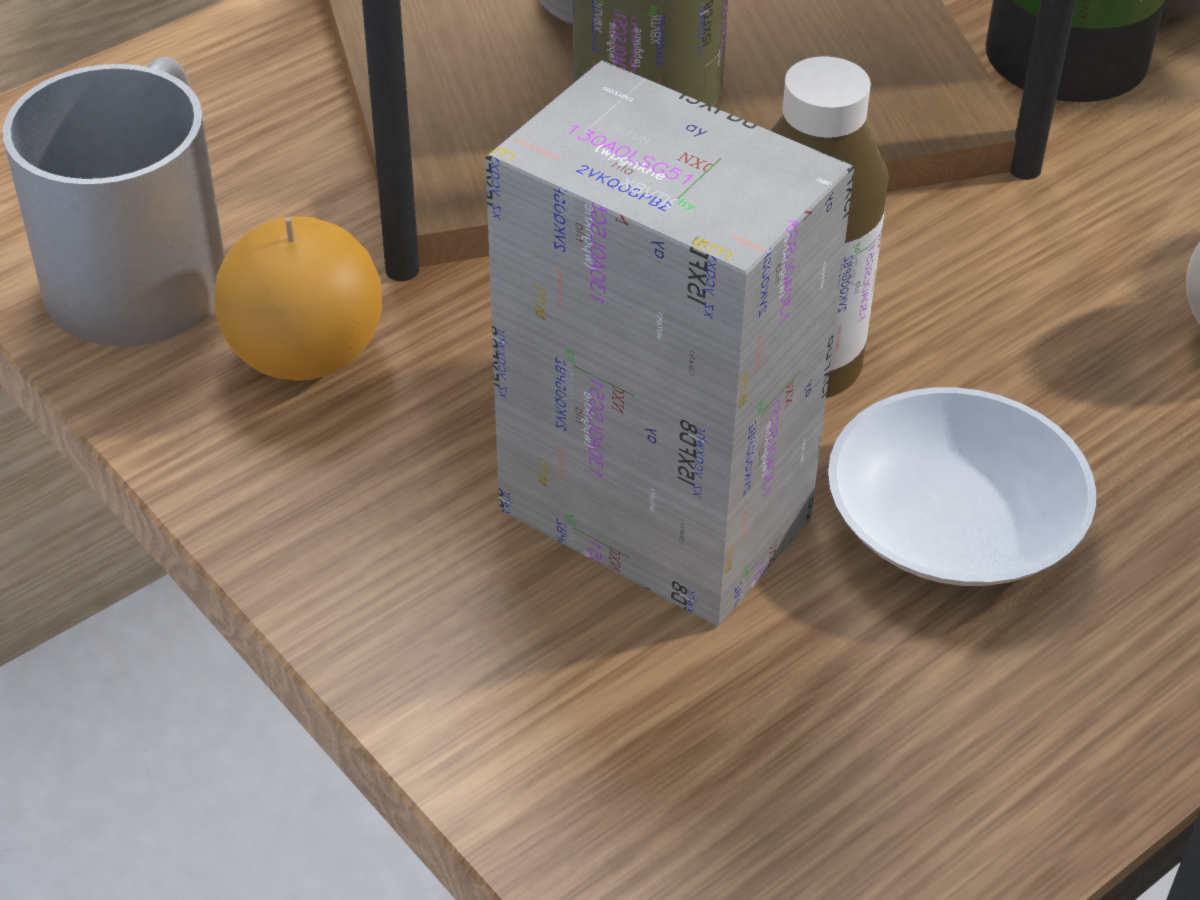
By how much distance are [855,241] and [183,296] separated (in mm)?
267

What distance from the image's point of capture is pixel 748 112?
2.980 feet

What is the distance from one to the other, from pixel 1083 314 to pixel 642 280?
0.276 metres

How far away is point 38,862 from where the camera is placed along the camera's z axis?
154.8 centimetres

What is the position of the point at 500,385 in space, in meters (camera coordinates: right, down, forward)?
(-0.034, -0.022, 0.718)

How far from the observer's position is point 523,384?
2.327 ft

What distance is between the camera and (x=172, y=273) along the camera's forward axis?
80.9 centimetres

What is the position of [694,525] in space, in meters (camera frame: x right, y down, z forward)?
(0.032, 0.026, 0.700)

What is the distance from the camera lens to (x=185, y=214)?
31.42 inches

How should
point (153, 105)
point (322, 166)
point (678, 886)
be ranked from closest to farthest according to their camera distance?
point (678, 886) → point (153, 105) → point (322, 166)

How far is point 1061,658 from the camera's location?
72.1 cm

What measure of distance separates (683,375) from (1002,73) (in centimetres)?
37.2

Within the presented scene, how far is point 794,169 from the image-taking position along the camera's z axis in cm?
64.4

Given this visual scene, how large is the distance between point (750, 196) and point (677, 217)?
0.025 meters

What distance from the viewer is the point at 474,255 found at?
0.864 metres

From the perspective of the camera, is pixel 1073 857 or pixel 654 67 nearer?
pixel 1073 857
